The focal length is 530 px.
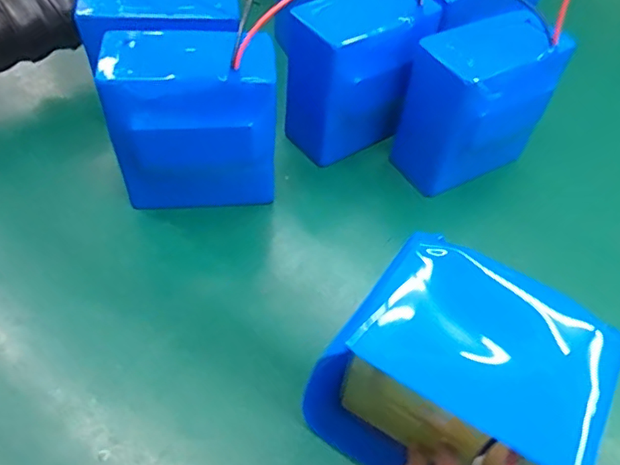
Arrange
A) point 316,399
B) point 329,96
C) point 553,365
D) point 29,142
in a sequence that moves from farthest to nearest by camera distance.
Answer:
point 29,142
point 329,96
point 316,399
point 553,365

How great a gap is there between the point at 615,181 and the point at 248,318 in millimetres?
439

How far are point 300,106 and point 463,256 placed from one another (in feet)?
1.020

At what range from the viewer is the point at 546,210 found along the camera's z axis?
563 millimetres

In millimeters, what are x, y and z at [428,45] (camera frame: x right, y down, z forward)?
(107, -167, 485)

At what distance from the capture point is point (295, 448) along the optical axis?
0.385 m

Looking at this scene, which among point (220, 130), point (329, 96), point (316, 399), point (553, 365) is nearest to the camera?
point (553, 365)

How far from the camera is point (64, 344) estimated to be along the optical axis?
16.82 inches

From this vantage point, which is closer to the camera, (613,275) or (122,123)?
(122,123)

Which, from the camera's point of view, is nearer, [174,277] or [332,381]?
[332,381]

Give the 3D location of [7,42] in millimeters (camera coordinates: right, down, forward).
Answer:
(-313, -195, 571)

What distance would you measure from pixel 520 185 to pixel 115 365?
0.444 metres

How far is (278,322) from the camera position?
0.458 meters

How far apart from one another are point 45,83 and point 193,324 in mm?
373

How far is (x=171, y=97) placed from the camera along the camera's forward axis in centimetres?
43.4

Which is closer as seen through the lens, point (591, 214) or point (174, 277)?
point (174, 277)

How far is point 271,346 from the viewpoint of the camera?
441 millimetres

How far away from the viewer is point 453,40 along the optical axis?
491mm

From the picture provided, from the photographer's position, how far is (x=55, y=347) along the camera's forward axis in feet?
1.396

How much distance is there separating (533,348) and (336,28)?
34.0 centimetres

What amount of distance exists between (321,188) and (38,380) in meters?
0.321

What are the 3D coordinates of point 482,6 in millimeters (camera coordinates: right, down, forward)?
(178, -232, 560)

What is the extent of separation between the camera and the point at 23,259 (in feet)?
1.572
